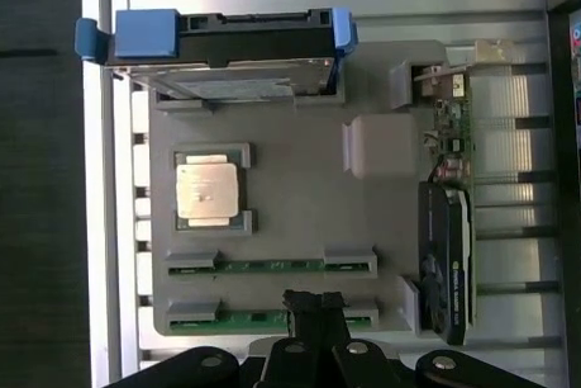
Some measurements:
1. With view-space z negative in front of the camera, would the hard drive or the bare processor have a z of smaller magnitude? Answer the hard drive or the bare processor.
The hard drive
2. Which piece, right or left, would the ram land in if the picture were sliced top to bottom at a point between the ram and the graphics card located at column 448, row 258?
Left
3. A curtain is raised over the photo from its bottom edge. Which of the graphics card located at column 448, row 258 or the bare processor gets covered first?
The graphics card
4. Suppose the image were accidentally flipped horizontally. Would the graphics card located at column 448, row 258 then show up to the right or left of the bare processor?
Left
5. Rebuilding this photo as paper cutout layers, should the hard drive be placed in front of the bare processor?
Yes
